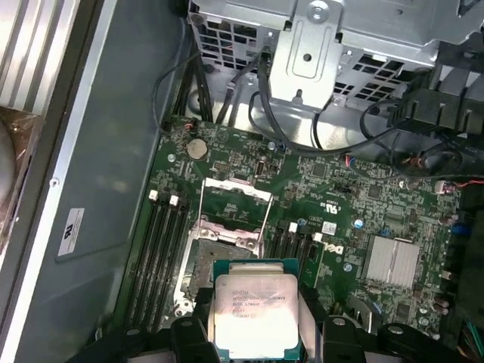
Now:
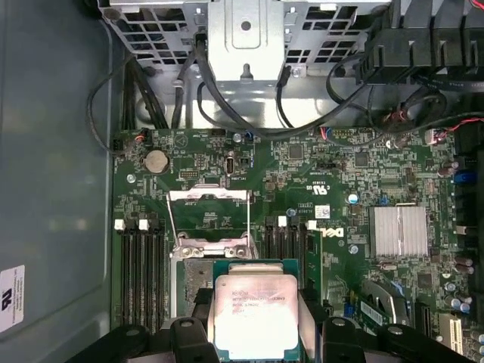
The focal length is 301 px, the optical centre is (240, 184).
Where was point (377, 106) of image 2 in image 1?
[400, 148]
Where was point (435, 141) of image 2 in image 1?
[443, 192]
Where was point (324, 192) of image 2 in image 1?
[335, 212]
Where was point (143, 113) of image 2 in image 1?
[194, 104]
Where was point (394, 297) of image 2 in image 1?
[373, 314]
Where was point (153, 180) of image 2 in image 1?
[189, 164]
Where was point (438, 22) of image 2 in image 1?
[469, 93]
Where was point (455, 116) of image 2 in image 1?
[465, 175]
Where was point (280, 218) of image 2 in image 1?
[291, 224]
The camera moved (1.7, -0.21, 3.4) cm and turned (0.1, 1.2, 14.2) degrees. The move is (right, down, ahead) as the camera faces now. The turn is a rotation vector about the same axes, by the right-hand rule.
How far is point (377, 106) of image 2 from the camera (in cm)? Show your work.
Same point in image 1: (400, 148)
Lens distortion: small
With the camera's turn undone = (400, 148) rotated by (-0.1, -1.2, -14.2) degrees = (379, 112)
Shift in y = 112 − 106 = 6 px, too small to triangulate
Estimated depth ≈ 26.8 cm
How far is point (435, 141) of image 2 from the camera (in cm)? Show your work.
Same point in image 1: (443, 192)
Lens distortion: small
With the camera's turn undone = (443, 192) rotated by (-0.1, -1.2, -14.2) degrees = (430, 144)
Shift in x = 430 − 435 = -5 px, too small to triangulate
Estimated depth ≈ 26.1 cm
